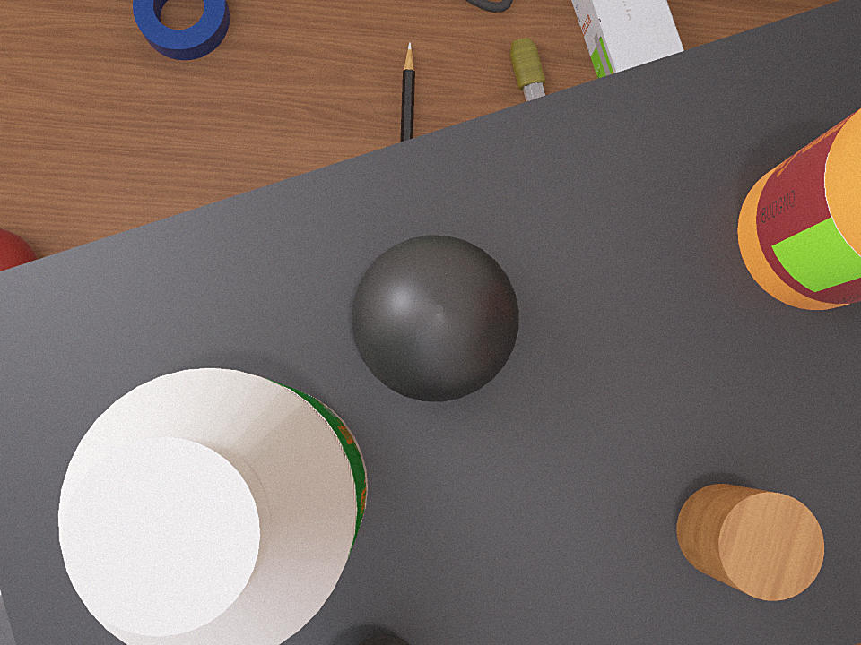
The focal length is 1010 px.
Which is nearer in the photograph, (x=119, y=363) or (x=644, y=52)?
(x=119, y=363)

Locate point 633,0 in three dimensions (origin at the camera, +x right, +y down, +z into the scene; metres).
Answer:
(0.124, -0.198, 0.618)

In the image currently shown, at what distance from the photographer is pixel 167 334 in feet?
0.910

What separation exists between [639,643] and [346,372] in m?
0.108

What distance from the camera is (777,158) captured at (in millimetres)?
288

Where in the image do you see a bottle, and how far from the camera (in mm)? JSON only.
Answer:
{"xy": [211, 510], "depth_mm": 155}

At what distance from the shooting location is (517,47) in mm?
642

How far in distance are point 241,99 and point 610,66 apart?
9.21 inches

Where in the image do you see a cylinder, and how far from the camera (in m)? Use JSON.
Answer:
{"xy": [752, 540], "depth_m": 0.240}

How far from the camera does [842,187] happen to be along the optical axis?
218 millimetres

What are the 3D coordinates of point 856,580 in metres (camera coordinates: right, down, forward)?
(0.117, 0.071, 0.276)

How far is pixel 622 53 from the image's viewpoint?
61.4cm

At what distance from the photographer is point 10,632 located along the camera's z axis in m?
0.570

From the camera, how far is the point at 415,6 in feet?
2.155

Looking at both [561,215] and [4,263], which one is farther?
[4,263]

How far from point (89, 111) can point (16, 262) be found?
118 millimetres

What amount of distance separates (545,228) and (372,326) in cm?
6.7

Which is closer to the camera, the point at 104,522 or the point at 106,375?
the point at 104,522

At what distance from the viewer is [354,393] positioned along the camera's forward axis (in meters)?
0.277
